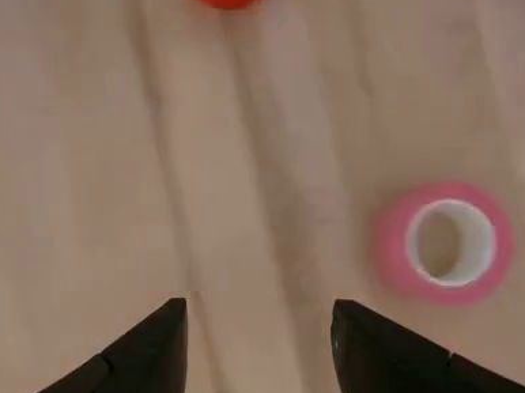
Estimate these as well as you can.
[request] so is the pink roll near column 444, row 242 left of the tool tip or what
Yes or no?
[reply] No.
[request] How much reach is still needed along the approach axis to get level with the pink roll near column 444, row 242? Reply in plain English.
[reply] Around 4.4 inches to go.
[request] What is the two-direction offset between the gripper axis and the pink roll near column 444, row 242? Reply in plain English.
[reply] You'd move 4.1 inches to the right and 0.9 inches down.
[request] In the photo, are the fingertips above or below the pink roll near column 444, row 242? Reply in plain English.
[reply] In the photo, the fingertips are below the pink roll near column 444, row 242.
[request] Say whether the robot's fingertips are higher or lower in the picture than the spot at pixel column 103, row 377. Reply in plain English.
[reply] In the picture, the robot's fingertips appear higher than the spot at pixel column 103, row 377.
